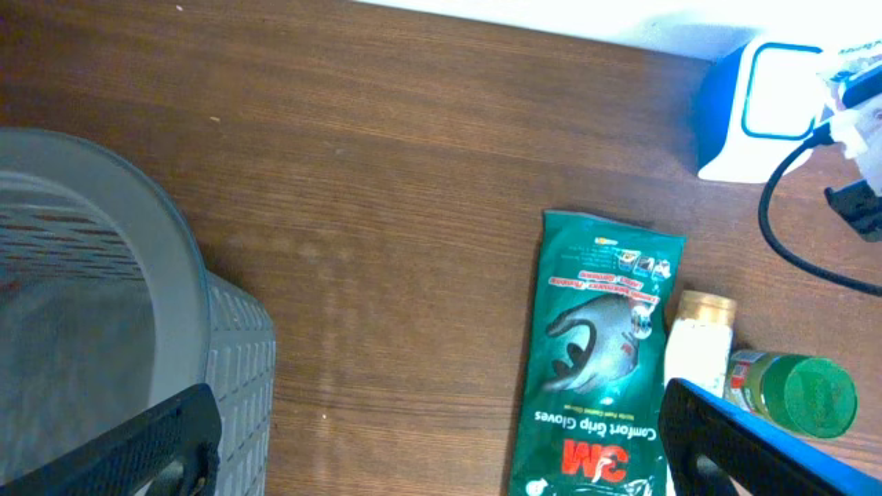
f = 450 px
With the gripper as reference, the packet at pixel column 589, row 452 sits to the right.
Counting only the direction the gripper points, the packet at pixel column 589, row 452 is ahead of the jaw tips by 8.3 inches.
